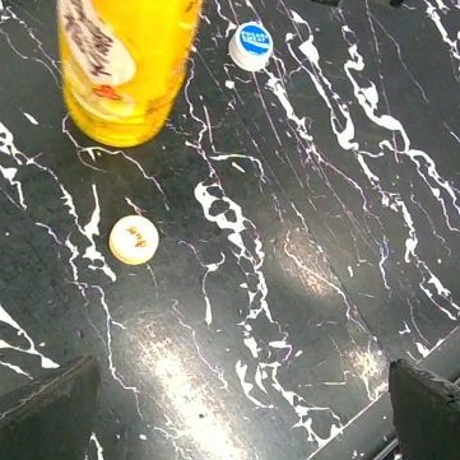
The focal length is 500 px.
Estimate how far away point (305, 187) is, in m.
0.38
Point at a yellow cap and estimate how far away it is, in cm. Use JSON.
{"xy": [134, 235], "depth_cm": 31.6}
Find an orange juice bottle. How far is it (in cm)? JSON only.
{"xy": [125, 42], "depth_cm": 23.5}
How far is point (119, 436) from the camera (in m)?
0.31
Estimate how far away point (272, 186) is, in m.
0.37
